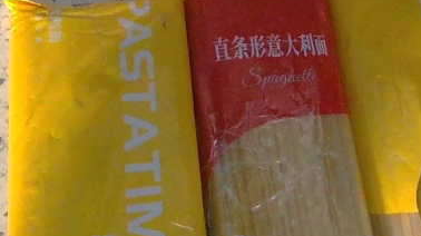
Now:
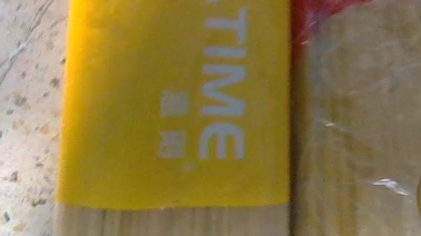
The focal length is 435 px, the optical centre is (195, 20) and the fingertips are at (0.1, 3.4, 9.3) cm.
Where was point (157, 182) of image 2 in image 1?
out of view
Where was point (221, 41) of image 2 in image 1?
[139, 183]
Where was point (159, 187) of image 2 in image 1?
out of view
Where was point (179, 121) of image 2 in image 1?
out of view
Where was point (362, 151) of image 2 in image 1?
out of view
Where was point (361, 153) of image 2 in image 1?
out of view
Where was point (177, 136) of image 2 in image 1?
out of view
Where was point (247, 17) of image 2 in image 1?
[160, 157]
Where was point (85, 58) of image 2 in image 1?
[24, 215]
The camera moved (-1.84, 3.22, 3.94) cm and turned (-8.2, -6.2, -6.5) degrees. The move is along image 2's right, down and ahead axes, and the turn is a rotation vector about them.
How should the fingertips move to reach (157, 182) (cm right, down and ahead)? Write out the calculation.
In image 1: out of view, so can't triangulate
Depth ~ 14.2 cm
Right of the camera = (x - centre x) * depth / focal length = (157 - 195) * 14.2 / 435 = -1.2 cm
Down from the camera = (y - centre y) * depth / focal length = (182 - 20) * 14.2 / 435 = 5.3 cm
Offset = (right, down, depth) - fingertips = (-1.2, 5.3, 14.2) - (0.1, 3.4, 9.3) = (-1.3, 1.9, 4.9) cm
Would the fingertips close on that exact spot? no
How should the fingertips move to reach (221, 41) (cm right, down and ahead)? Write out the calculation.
In image 1: (139, 183)
Lens distortion: small
Without the rotation = (139, 183) rotated by (8.2, 6.2, 6.5) degrees = (174, 110)
Shift in y = 110 - 41 = 69 px
Pixels from centre = 110 - 20 = 90 px
Depth = (focal length * move down - pixels from centre * move ahead) / shift = (435 * 3.22 - 90 * 3.94) / 69 = (1400.7 - 354.6) / 69 = 1046.1 / 69 = 15.2 cm
Right of the camera = (x - centre x) * depth / focal length = (221 - 195) * 15.2 / 435 = 0.9 cm
Down from the camera = (y - centre y) * depth / focal length = (41 - 20) * 15.2 / 435 = 0.7 cm
Offset = (right, down, depth) - fingertips = (0.9, 0.7, 15.2) - (0.1, 3.4, 9.3) = (0.8, -2.7, 5.9) cm
Would the fingertips close on that exact spot? no
